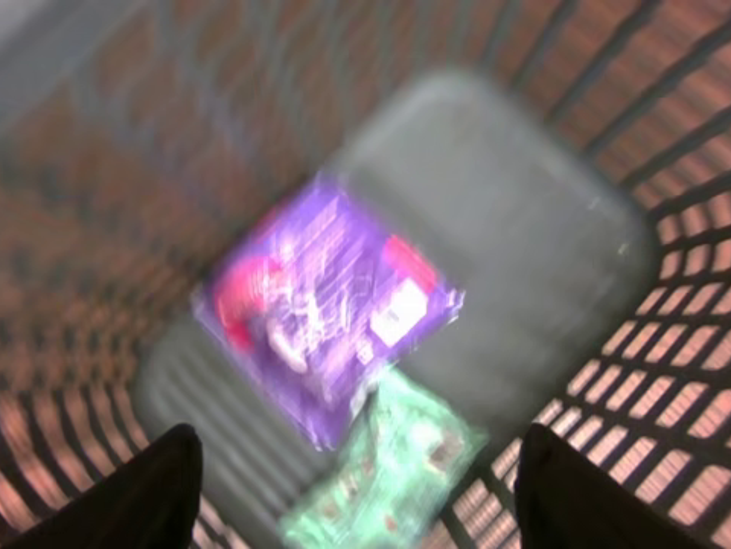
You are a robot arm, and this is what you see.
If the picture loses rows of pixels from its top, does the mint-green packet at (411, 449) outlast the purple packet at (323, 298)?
yes
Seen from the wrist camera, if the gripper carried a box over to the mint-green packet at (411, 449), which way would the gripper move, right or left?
right
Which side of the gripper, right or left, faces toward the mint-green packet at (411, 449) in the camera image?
right
